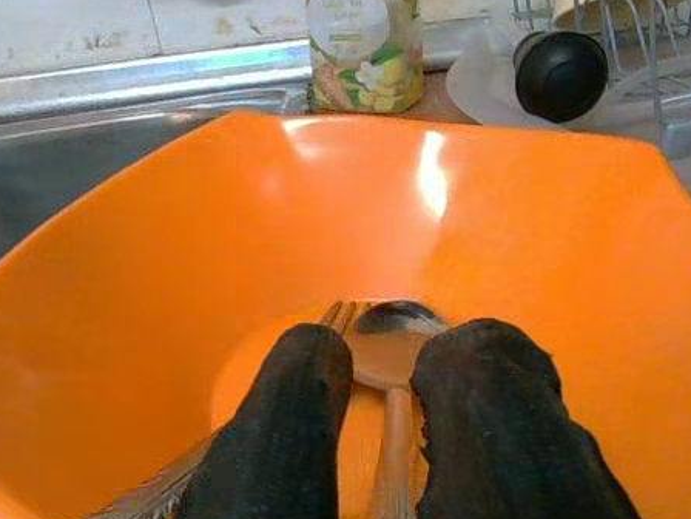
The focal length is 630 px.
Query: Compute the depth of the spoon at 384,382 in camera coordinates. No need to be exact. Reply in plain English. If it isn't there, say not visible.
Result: 7 inches or so.
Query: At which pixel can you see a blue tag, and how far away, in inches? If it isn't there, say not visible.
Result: not visible
